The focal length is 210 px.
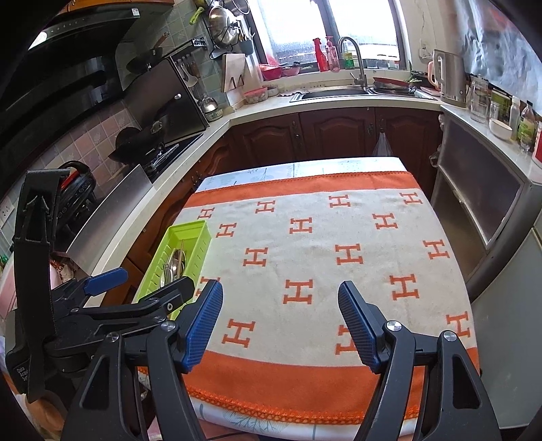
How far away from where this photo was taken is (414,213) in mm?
381

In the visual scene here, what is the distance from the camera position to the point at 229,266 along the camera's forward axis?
0.404 m

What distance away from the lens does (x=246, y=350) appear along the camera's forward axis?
0.279 meters

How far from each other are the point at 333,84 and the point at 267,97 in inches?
18.84

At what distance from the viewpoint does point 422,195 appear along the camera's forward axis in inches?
16.17

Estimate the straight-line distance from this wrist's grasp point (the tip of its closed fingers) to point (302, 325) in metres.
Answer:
0.193

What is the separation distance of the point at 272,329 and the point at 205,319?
23.8cm

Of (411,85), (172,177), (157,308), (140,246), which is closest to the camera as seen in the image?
(157,308)

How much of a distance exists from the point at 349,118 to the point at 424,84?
0.656 metres

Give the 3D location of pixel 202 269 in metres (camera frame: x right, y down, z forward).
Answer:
(-0.166, 0.077, 0.413)

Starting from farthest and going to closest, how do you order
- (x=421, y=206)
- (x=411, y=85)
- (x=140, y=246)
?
(x=411, y=85) > (x=140, y=246) > (x=421, y=206)

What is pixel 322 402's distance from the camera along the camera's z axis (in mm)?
201

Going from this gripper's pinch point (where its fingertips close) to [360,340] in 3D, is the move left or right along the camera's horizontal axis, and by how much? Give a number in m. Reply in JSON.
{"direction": "right", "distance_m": 0.035}

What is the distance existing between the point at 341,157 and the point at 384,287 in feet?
2.850

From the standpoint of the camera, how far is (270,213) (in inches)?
19.02

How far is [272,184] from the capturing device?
57.2 centimetres

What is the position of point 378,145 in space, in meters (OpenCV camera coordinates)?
(0.488, -0.435, 0.886)

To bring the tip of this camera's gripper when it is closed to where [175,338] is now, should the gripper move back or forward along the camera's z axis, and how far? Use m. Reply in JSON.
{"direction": "back", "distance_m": 0.061}

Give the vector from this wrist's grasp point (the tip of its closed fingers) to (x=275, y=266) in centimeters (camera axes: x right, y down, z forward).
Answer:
(-1.0, 2.4, 25.0)

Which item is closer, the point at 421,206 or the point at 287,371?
the point at 287,371

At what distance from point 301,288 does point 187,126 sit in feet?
3.250

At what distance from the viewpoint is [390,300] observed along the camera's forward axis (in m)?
0.279

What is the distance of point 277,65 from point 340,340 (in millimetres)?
1654

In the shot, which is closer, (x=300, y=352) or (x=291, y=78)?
(x=300, y=352)

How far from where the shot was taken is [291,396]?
0.710ft

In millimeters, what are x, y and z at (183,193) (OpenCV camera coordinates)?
(-344, -142, 671)
